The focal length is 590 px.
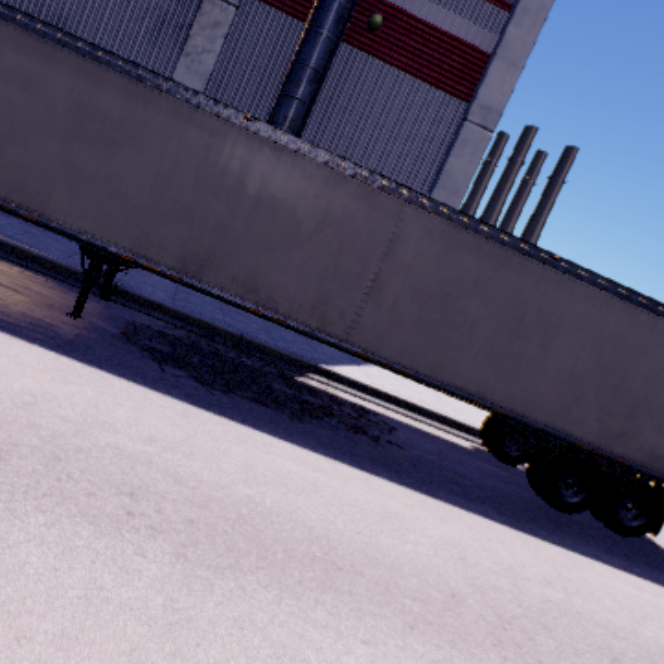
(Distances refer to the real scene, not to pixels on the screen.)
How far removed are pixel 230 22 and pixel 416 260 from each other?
386 inches

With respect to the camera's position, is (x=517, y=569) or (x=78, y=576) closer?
(x=78, y=576)

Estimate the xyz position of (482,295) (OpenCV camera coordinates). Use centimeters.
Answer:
(244, -63, 1014)

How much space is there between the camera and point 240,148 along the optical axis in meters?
8.93

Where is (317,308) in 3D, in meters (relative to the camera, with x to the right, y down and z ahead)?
(-0.28, -0.41, 9.66)

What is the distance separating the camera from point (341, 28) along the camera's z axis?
14412mm

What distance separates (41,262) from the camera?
1129cm

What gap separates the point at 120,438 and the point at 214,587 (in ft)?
7.03

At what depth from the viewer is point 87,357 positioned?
7.60 metres

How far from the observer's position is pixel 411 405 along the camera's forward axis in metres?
13.7

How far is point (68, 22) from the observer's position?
14484mm

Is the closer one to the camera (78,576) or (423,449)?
(78,576)

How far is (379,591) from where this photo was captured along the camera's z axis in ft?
17.6

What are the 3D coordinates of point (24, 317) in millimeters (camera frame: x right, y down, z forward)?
(-4442, -214, 8008)

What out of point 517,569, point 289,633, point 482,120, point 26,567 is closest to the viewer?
point 26,567

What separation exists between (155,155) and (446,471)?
702cm

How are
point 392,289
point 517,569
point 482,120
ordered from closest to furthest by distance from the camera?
point 517,569 → point 392,289 → point 482,120

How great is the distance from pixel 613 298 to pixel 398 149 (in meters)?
8.55

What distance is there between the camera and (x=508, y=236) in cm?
1006

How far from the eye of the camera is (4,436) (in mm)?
4776

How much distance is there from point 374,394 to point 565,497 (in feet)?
13.8

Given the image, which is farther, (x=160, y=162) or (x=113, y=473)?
(x=160, y=162)

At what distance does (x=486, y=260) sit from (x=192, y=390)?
5244mm
